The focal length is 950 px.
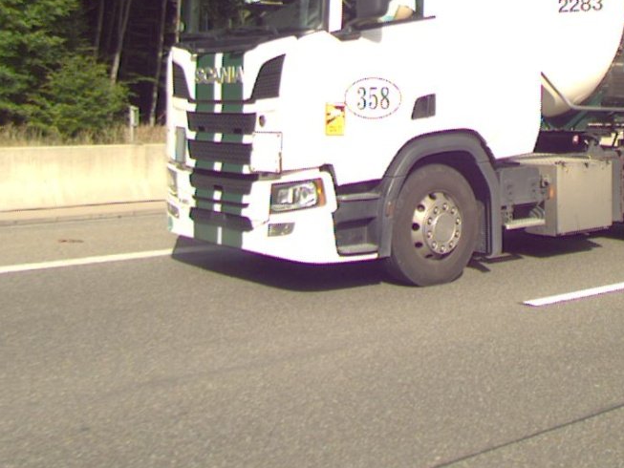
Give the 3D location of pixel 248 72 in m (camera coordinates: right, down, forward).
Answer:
(-0.54, -1.35, 8.20)

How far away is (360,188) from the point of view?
7.43m

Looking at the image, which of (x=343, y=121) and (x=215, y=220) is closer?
(x=343, y=121)

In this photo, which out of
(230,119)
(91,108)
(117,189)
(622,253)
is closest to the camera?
(230,119)

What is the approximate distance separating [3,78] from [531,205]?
96.4 feet

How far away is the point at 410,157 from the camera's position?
8.10 m

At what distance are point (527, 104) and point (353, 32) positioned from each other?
201cm

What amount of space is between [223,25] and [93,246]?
259cm

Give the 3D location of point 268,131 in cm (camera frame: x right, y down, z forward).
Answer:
(-35, -84, 805)

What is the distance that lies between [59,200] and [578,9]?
7.06 m

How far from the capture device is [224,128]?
341 inches

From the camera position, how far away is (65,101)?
3324 centimetres

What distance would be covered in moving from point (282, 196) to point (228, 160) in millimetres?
1008

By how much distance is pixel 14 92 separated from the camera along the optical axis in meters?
36.8

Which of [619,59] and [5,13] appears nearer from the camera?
[619,59]

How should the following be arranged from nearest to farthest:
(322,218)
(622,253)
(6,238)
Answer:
(322,218) → (622,253) → (6,238)

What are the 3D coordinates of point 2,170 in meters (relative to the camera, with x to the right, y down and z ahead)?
(-3.88, -0.81, 12.39)

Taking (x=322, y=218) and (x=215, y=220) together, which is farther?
(x=215, y=220)

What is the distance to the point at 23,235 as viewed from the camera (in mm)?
10689

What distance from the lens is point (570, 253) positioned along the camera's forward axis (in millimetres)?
9153

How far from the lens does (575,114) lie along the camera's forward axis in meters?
10.2

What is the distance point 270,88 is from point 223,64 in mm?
940

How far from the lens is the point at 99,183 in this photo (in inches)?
517
